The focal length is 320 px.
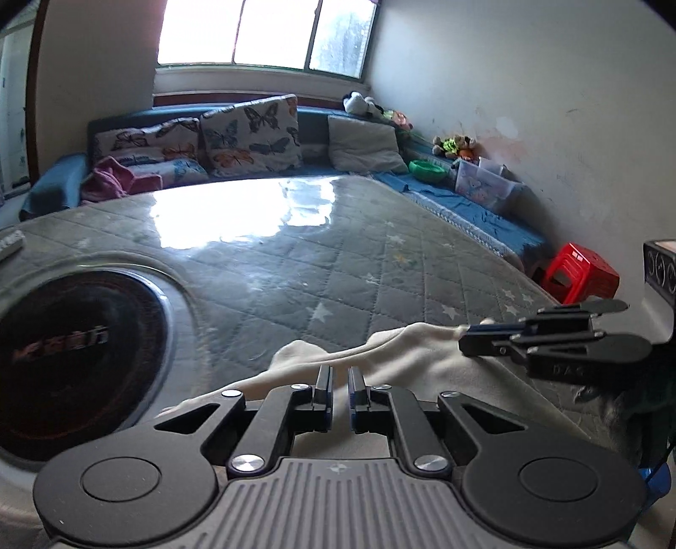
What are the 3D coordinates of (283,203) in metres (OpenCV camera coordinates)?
(-0.088, -0.153, 0.486)

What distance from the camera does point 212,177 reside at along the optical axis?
4.849ft

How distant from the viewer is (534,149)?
160.4 centimetres

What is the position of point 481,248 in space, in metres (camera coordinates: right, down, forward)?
(0.249, -0.086, 0.503)

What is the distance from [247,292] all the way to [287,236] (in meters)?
0.134

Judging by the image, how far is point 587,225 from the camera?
145.7 cm

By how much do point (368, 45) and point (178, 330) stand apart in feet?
10.797

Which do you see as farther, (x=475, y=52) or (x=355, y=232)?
(x=475, y=52)

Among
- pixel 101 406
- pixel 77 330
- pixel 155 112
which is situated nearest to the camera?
pixel 101 406

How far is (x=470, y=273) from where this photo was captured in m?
0.417

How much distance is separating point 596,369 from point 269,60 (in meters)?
2.900

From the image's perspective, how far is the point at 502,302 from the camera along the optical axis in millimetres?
373

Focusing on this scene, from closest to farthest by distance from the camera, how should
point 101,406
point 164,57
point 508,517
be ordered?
point 508,517 < point 101,406 < point 164,57

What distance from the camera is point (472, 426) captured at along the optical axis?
0.074 metres

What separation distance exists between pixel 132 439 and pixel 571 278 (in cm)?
163.5

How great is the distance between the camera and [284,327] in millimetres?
266

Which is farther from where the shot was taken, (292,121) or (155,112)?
(292,121)

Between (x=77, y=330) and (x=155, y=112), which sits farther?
(x=155, y=112)

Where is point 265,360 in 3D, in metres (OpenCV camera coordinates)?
(-0.055, 0.047, 0.232)

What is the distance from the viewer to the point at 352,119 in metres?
1.941

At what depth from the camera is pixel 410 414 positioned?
0.087m

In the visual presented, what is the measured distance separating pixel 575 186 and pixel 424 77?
4.956ft

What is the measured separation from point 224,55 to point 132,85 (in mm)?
1053
